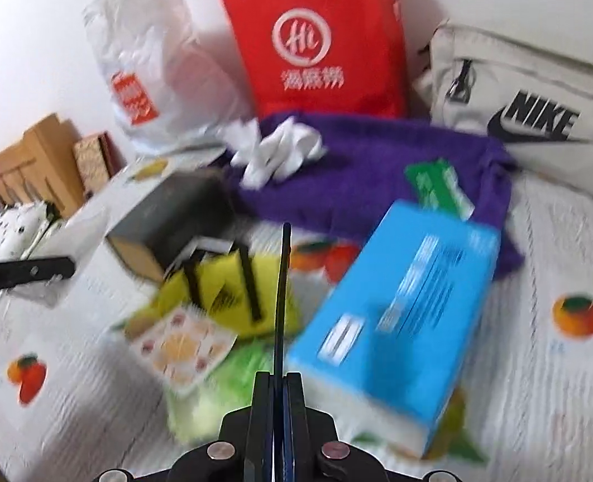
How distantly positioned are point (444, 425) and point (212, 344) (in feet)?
0.551

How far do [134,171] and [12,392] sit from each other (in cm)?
43.6

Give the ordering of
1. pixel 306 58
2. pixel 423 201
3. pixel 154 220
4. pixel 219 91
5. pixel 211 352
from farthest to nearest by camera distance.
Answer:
1. pixel 219 91
2. pixel 306 58
3. pixel 423 201
4. pixel 154 220
5. pixel 211 352

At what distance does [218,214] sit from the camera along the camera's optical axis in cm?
35.6

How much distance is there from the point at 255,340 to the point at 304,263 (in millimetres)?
96

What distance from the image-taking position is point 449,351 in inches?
6.25

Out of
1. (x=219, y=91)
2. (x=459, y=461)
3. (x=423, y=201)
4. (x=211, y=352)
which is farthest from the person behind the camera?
(x=219, y=91)

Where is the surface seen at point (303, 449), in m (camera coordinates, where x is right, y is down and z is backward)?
(0.002, 0.050, -0.073)

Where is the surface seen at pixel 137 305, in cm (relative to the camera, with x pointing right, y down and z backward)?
(-16.0, 6.1, -31.4)

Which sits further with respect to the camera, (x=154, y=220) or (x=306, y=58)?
(x=306, y=58)

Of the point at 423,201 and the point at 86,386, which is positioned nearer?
the point at 86,386

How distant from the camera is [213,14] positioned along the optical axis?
545 millimetres

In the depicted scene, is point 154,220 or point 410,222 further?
point 154,220

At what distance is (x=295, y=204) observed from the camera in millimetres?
329

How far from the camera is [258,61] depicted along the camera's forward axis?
1.577 ft

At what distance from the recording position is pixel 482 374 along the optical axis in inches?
7.75

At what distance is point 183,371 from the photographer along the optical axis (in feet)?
0.691

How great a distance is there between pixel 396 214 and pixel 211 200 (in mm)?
187

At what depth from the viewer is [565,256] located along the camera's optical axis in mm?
255

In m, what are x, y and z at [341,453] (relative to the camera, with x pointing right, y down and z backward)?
(0.011, 0.049, -0.069)

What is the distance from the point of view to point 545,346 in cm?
19.8

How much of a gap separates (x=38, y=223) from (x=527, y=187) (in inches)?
57.43

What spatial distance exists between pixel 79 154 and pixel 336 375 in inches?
41.52
